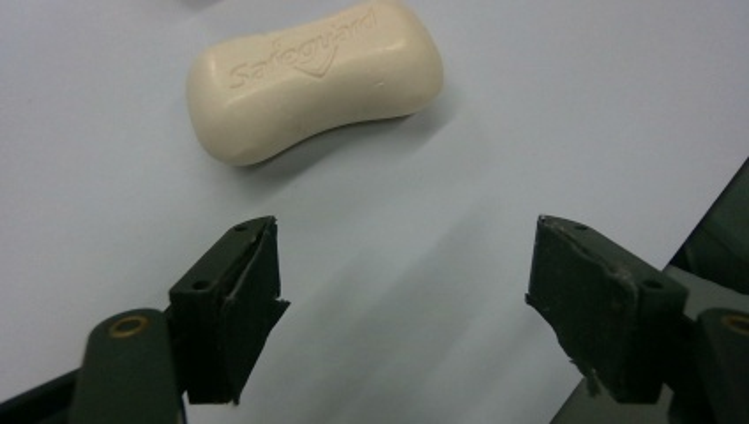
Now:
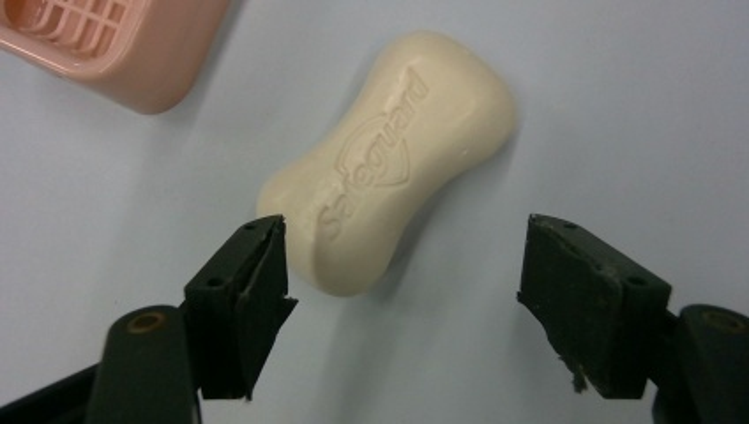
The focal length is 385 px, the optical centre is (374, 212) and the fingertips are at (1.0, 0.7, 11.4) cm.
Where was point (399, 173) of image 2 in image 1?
[318, 67]
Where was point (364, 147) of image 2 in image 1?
[303, 39]
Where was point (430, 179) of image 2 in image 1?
[342, 88]
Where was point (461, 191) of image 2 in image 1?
[362, 146]
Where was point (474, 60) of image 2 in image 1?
[417, 21]
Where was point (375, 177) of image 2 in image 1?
[298, 61]
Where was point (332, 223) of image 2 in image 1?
[242, 76]
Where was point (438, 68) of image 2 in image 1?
[392, 15]
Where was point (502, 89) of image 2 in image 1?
[432, 51]
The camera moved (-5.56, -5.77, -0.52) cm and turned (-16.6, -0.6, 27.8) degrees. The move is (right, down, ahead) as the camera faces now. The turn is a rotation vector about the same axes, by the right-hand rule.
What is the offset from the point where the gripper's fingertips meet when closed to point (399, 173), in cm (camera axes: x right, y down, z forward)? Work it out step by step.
Match in image 1: (318, 67)
Lens distortion: small
Without the rotation = (318, 67) rotated by (16.6, 0.6, -27.8) degrees = (214, -22)
Disparity in y = -22 − 173 = -195 px
Pixels from centre = -22 − 212 = -234 px
Depth = (focal length × move down − pixels from centre × move ahead) / disparity = (385 × (-5.77) − (-234) × (-0.52)) / (-195) = (-2221.45 − 121.68) / (-195) = -2343.13 / (-195) = 12.0 cm
Right of the camera = (x − centre x) × depth / focal length = (399 − 374) × 12.0 / 385 = 0.8 cm
Down from the camera = (y − centre y) × depth / focal length = (173 − 212) × 12.0 / 385 = -1.2 cm
From the fingertips = (right, down, depth) − fingertips = (0.8, -1.2, 12.0) − (1.0, 0.7, 11.4) = (-0.2, -1.9, 0.6) cm
Would the fingertips close on that exact spot? maybe
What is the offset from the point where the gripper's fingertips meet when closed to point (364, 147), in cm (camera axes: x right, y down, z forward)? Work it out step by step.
Match in image 1: (303, 39)
Lens distortion: small
Without the rotation = (303, 39) rotated by (16.6, 0.6, -27.8) degrees = (180, -47)
Disparity in y = -47 − 147 = -194 px
Pixels from centre = -47 − 212 = -259 px
Depth = (focal length × move down − pixels from centre × move ahead) / disparity = (385 × (-5.77) − (-259) × (-0.52)) / (-194) = (-2221.45 − 134.68) / (-194) = -2356.13 / (-194) = 12.1 cm
Right of the camera = (x − centre x) × depth / focal length = (364 − 374) × 12.1 / 385 = -0.3 cm
Down from the camera = (y − centre y) × depth / focal length = (147 − 212) × 12.1 / 385 = -2.0 cm
From the fingertips = (right, down, depth) − fingertips = (-0.3, -2.0, 12.1) − (1.0, 0.7, 11.4) = (-1.3, -2.7, 0.7) cm
Would the fingertips close on that exact spot? no
